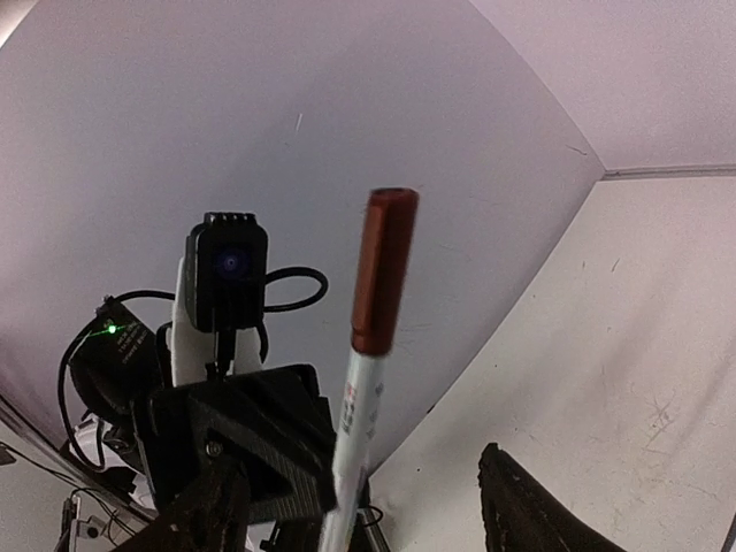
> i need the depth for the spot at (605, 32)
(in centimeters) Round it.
The depth of the spot at (605, 32) is 43 centimeters.
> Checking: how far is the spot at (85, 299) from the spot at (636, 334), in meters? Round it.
Taking depth into account, the spot at (85, 299) and the spot at (636, 334) are 0.75 meters apart.
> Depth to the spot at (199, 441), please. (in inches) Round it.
Measured from the camera, the spot at (199, 441) is 6 inches away.
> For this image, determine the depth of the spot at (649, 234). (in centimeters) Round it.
The spot at (649, 234) has a depth from the camera of 47 centimeters.
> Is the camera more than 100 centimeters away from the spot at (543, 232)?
No
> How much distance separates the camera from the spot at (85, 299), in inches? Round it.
From the lens, the spot at (85, 299) is about 20 inches away.
